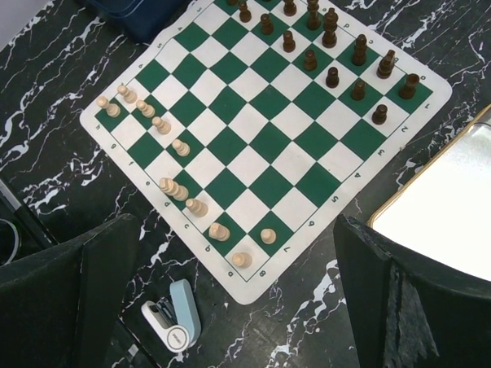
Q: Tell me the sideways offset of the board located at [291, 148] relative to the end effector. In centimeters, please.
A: right by 5.5
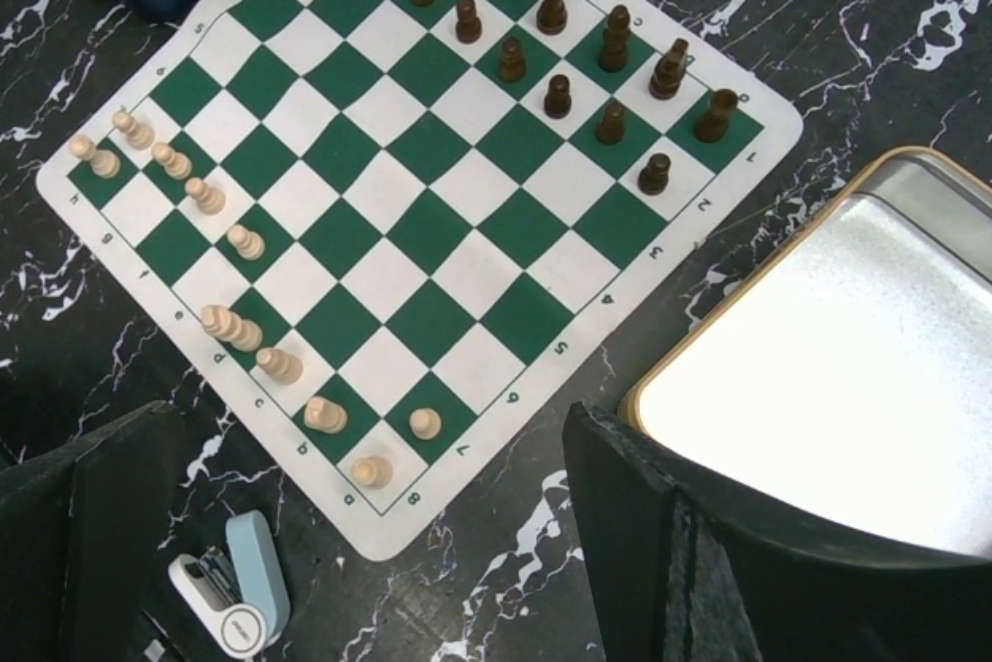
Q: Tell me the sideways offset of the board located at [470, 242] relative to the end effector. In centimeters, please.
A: right by 4.7
